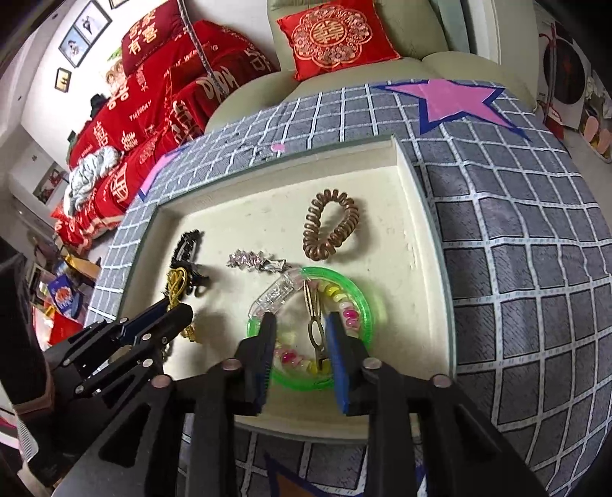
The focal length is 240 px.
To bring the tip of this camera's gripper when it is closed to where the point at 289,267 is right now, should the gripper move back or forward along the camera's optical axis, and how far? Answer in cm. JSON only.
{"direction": "forward", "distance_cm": 4.8}

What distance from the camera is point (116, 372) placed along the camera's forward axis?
0.09m

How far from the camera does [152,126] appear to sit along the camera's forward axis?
121.4 centimetres

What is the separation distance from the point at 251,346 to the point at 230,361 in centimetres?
1.5

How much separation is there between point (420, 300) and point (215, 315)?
154 mm

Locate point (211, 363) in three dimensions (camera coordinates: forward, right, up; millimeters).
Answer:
(163, -69, -80)

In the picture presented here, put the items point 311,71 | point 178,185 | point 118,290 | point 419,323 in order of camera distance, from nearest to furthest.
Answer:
point 419,323 → point 118,290 → point 178,185 → point 311,71

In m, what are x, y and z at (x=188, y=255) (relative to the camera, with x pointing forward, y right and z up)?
(0.221, -0.113, 0.005)

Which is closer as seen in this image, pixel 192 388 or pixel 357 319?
pixel 192 388

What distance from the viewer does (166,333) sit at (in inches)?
5.44

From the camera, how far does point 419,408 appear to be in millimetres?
63

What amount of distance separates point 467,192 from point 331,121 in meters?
0.19

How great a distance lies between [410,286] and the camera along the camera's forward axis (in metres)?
0.14

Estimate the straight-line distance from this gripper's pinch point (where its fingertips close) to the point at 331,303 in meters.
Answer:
0.03

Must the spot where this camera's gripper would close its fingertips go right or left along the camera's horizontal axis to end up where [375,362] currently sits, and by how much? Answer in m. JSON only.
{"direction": "right", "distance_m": 0.027}

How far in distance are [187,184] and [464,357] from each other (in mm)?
388

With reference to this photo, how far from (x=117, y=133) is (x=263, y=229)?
206.9 cm

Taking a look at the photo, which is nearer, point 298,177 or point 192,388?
point 192,388

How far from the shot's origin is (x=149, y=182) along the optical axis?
419 mm

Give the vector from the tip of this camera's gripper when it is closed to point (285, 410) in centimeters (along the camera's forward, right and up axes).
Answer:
(0.0, -1.0, -6.0)

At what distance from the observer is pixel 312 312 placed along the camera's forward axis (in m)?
0.15

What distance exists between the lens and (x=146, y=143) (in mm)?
1021

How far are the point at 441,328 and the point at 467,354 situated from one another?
0.03m

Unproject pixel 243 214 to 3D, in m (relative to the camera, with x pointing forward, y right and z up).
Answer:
(0.228, -0.056, 0.047)

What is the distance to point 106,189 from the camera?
1.14 m

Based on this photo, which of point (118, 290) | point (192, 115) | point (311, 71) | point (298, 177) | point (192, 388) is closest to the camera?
point (192, 388)

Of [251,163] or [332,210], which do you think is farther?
[251,163]
